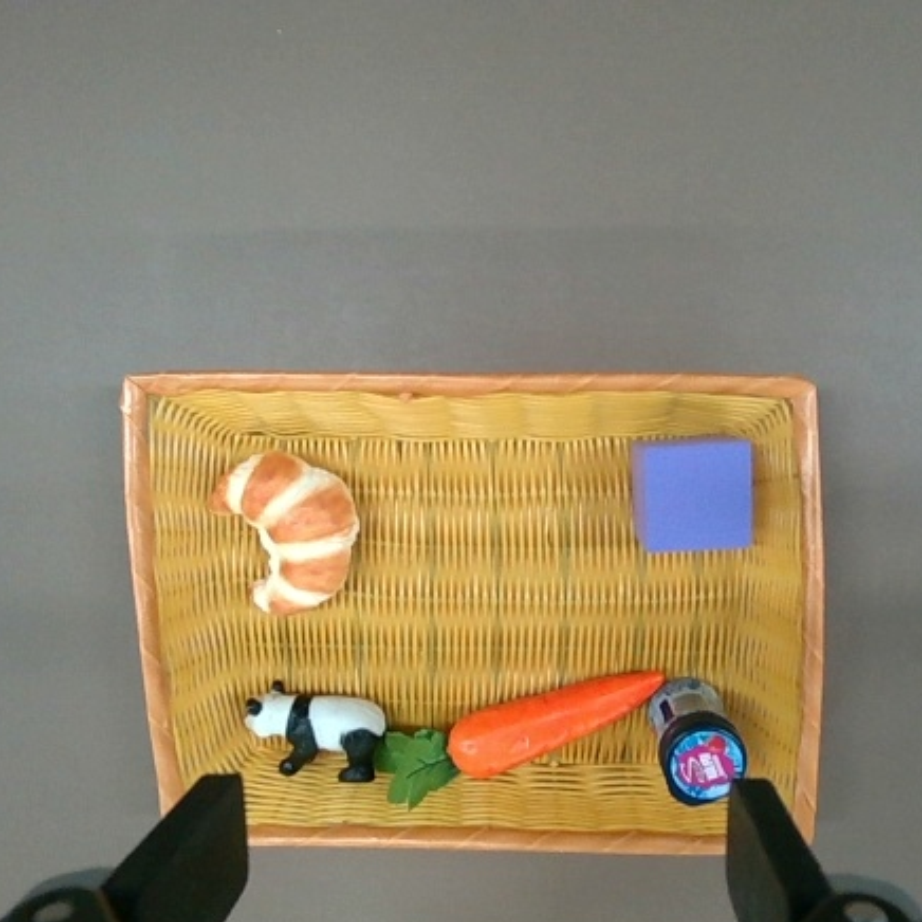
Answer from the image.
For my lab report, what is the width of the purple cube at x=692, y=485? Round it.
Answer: 7 centimeters
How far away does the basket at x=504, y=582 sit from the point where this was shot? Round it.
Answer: 53 centimeters
